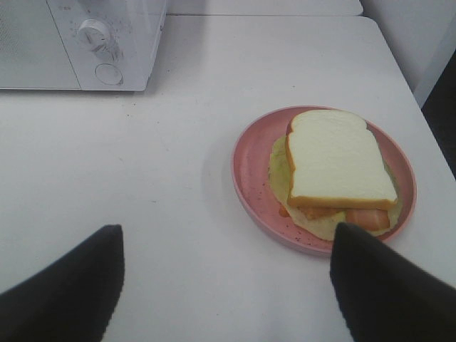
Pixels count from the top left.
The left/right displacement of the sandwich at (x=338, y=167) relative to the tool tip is 12.4 cm right.
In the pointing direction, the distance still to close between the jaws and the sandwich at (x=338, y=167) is 25.0 cm.
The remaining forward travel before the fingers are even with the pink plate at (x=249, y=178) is 28.7 cm.
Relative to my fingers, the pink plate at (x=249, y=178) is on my right.
